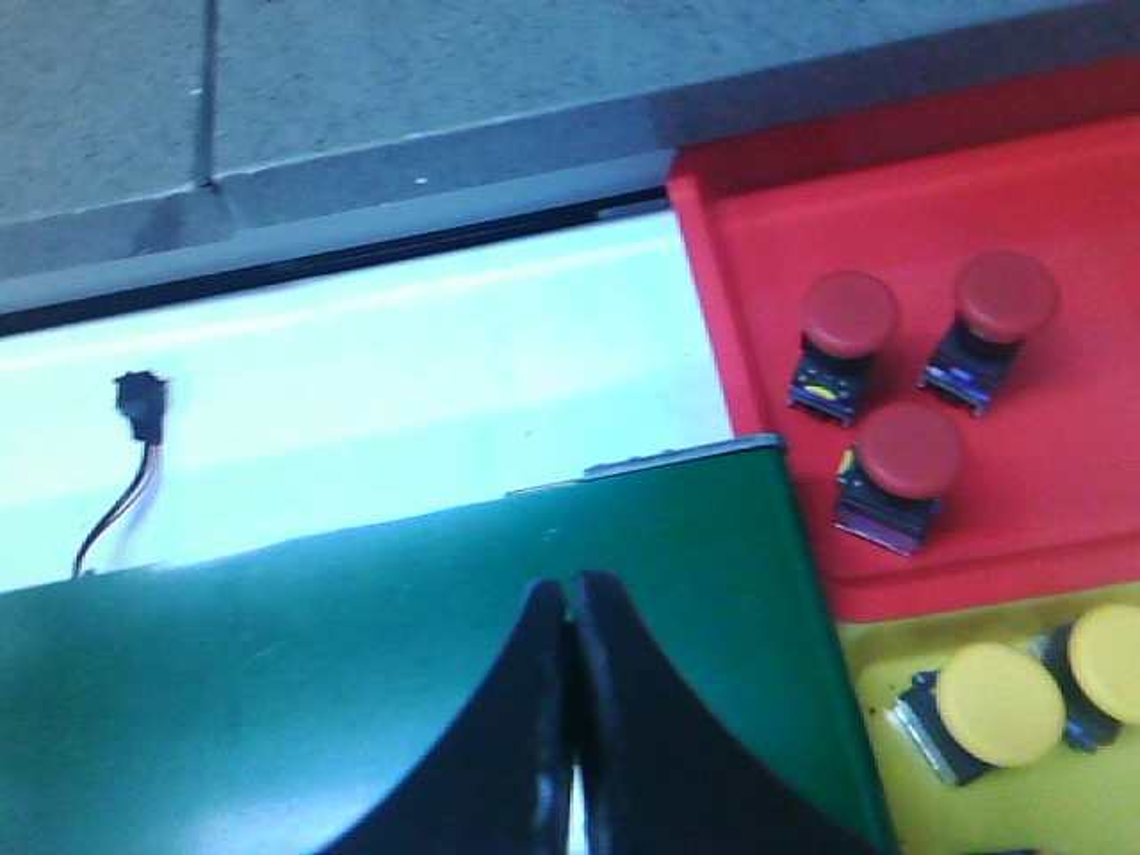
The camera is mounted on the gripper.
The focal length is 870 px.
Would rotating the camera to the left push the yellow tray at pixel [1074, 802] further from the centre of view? yes
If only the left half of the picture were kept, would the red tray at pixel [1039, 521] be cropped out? yes
